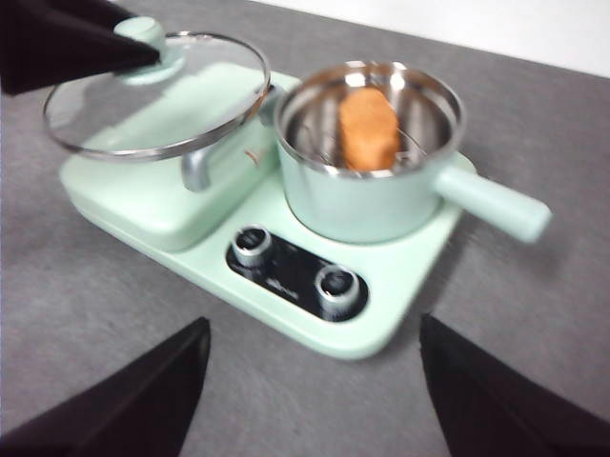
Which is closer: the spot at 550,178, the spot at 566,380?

The spot at 566,380.

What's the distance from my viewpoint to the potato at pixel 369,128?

~35.7 cm.

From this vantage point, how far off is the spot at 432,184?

~33.8 cm.

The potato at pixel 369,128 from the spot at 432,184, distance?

~7.0 cm.

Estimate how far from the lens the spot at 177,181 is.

~39.3 cm.

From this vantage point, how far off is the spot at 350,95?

~39.6 cm.

